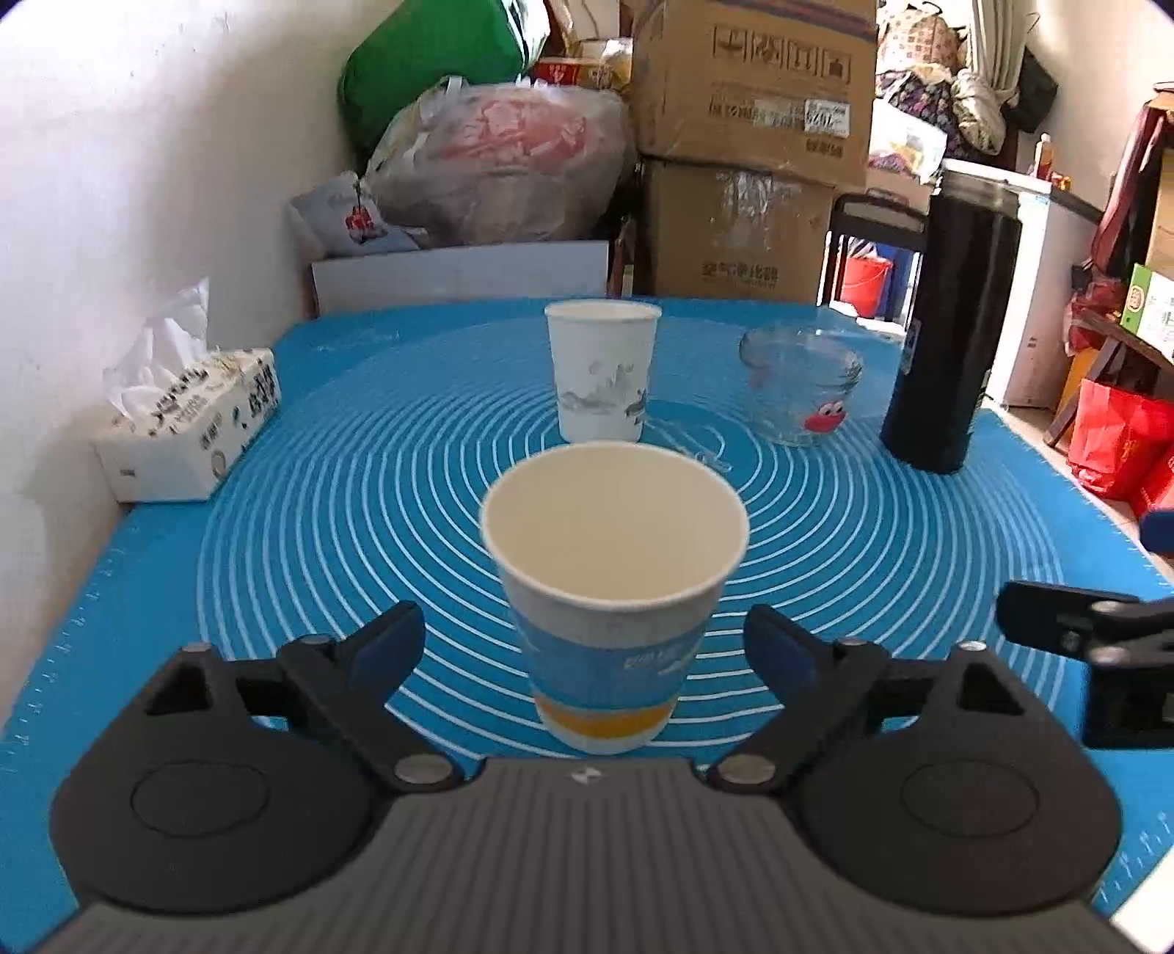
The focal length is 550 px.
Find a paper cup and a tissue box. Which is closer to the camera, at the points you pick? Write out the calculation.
Paper cup: pixel (613, 544), depth ≈ 16.2 cm
Tissue box: pixel (177, 455), depth ≈ 25.3 cm
Depths: 16.2 < 25.3
Answer: paper cup
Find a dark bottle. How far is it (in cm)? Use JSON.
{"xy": [972, 230], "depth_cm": 23.7}
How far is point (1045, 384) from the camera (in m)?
1.49
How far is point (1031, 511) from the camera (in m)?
0.28
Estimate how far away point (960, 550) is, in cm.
25.1
